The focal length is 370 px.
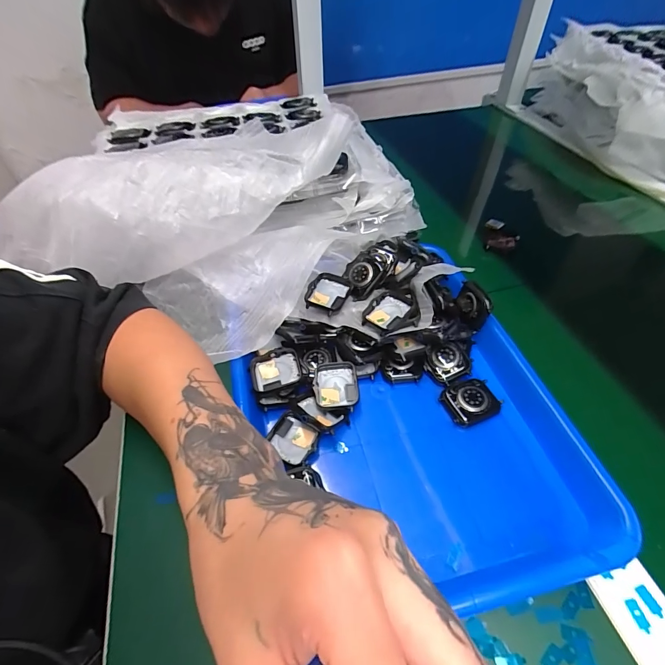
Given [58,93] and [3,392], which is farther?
[58,93]

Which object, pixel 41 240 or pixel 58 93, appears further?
pixel 58 93

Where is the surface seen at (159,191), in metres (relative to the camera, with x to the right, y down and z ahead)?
(-0.151, -0.123, 0.324)

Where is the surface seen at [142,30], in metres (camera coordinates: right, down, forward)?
(-0.389, -0.620, 0.761)

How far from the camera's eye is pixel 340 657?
10.0cm

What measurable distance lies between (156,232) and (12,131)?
1.137 metres

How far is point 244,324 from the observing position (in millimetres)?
352

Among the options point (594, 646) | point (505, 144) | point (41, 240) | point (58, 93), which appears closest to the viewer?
point (594, 646)

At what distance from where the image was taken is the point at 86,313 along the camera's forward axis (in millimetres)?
265

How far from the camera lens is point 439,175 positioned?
0.837 metres

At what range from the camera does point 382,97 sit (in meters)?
1.378

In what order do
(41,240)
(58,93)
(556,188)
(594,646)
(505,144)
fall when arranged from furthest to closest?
(58,93) → (505,144) → (556,188) → (41,240) → (594,646)

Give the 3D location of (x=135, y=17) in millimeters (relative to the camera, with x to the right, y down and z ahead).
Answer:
(-397, -633, 746)

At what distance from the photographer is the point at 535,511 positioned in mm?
264

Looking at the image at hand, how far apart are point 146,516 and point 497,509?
10.22 inches

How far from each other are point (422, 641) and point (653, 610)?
221 millimetres

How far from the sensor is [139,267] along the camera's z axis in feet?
1.119

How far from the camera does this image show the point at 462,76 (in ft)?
4.119

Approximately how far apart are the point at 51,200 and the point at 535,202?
0.792 metres

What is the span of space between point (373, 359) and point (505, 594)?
0.613ft

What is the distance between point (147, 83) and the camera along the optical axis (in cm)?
86.3
